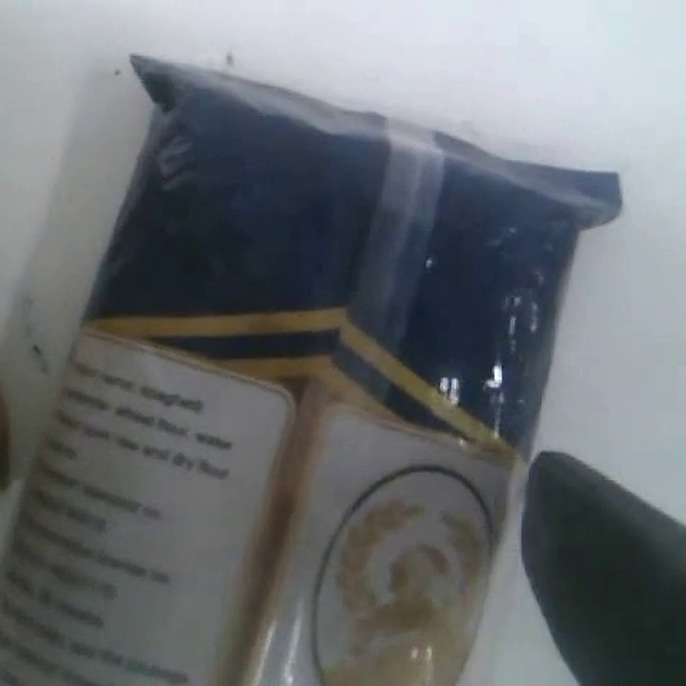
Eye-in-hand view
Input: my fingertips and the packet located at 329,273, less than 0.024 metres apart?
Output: no
